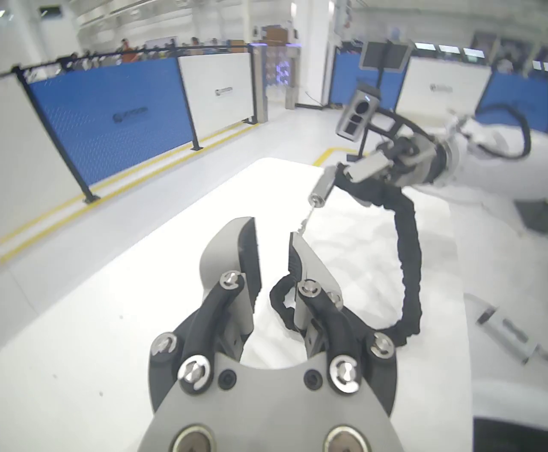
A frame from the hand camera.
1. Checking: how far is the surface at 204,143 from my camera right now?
It's about 108.4 inches away.
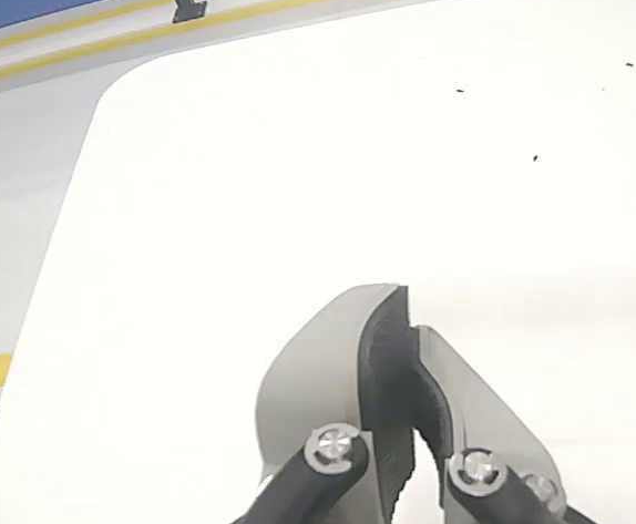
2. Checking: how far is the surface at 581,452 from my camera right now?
It's about 6.2 inches away.
